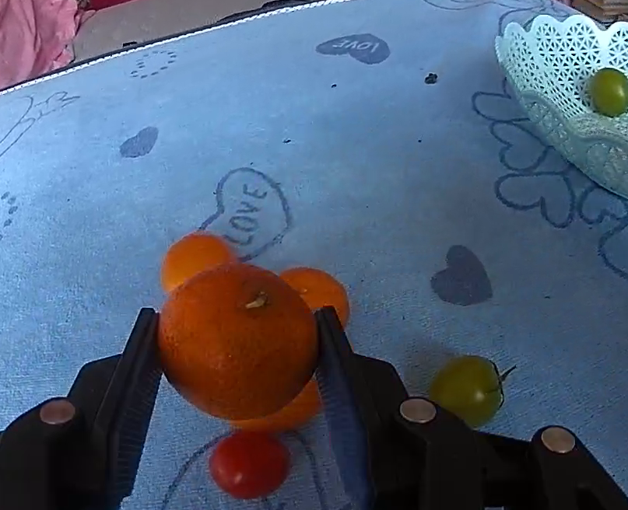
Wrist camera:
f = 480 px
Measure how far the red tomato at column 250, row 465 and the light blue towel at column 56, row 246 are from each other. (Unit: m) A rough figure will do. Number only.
0.19

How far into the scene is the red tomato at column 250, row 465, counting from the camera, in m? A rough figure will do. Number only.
0.15

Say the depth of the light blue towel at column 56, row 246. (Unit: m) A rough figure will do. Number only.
0.26

